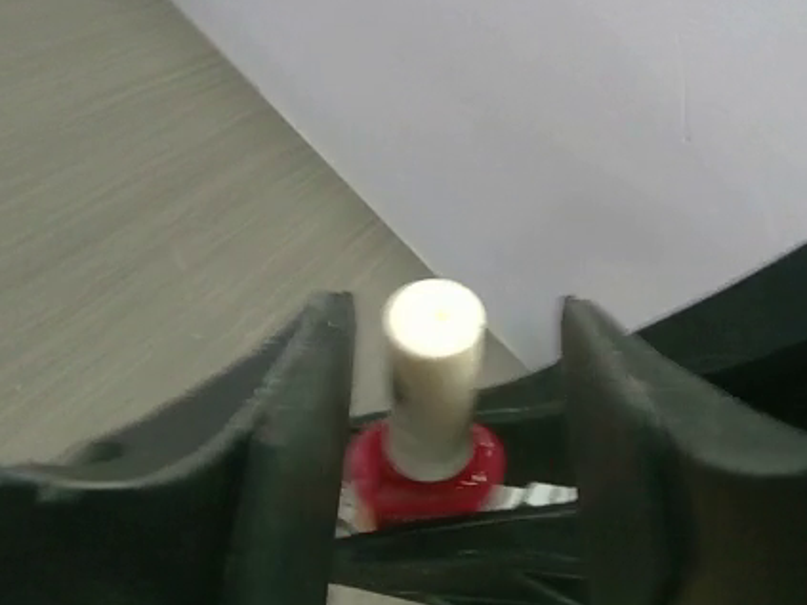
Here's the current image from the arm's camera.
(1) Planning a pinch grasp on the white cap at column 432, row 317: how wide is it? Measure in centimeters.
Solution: 1.4 centimeters
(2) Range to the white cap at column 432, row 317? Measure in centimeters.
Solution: 11.4 centimeters
